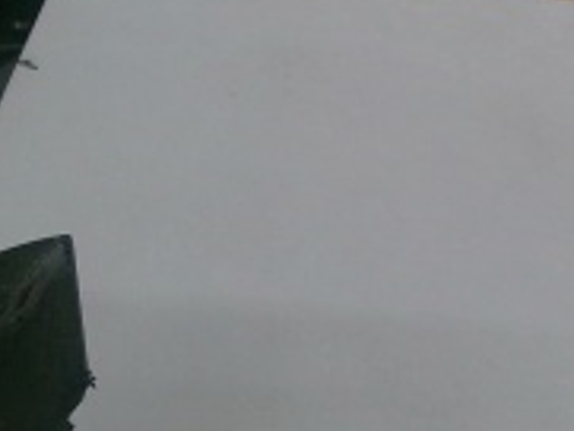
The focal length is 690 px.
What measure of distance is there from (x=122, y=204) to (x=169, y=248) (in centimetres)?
2.4

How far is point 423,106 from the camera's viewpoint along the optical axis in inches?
11.17

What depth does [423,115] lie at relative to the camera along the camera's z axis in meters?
0.28

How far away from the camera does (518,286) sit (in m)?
0.21

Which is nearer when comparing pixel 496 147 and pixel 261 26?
pixel 496 147

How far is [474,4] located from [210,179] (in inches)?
8.11

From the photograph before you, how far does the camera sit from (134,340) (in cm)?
18.0

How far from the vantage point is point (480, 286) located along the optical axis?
0.21 meters

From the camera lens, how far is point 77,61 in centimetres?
27.2

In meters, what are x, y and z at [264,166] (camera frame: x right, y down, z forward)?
(-0.007, -0.017, 0.241)

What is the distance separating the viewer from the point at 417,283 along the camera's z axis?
0.21 metres

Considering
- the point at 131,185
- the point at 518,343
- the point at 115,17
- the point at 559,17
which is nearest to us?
the point at 518,343

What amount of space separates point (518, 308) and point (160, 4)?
206mm

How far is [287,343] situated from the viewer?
0.19 meters

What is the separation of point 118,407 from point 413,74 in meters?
0.20

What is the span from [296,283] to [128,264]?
1.91 inches

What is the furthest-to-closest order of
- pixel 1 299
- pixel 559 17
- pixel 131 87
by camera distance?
pixel 559 17, pixel 131 87, pixel 1 299

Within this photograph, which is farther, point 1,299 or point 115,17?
point 115,17

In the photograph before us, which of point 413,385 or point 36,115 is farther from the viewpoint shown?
point 36,115

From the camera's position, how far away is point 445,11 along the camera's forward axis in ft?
1.16

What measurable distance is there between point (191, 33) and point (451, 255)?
0.499 feet

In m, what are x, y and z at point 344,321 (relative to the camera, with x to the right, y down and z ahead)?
(0.016, 0.030, 0.194)

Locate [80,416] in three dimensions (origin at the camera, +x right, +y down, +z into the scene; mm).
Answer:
(-49, 48, 162)
